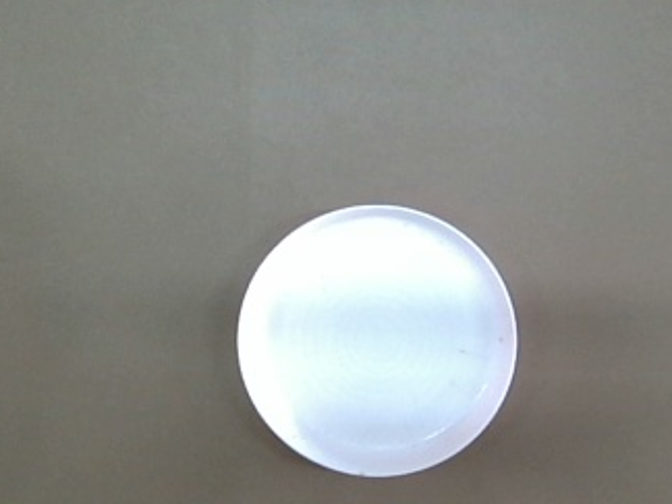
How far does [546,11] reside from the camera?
51.8 centimetres

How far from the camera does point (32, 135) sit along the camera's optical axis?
55.2cm

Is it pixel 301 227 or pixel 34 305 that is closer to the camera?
pixel 301 227

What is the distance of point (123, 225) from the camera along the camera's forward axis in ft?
1.818

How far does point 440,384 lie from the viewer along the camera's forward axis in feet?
1.785

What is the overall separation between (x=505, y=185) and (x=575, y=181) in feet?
0.154

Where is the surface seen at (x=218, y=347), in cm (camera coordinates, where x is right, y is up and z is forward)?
(-7.9, -6.6, 55.8)

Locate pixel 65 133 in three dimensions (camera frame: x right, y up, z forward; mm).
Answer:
(-173, 74, 551)

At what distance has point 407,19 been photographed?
52.6 cm

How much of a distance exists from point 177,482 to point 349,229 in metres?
0.218

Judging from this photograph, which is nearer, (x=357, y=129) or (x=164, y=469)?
(x=357, y=129)

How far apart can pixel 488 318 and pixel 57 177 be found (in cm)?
29.8

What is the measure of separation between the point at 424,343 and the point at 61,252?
24.9 cm

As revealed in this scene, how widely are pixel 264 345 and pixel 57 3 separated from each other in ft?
0.822

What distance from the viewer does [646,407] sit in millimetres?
538

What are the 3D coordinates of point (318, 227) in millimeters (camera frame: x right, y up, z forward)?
(-10, 15, 530)

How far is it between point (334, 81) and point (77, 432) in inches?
11.74

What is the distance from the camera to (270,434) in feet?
1.842

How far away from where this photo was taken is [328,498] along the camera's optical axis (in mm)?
563

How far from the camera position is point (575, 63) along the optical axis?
1.705 ft
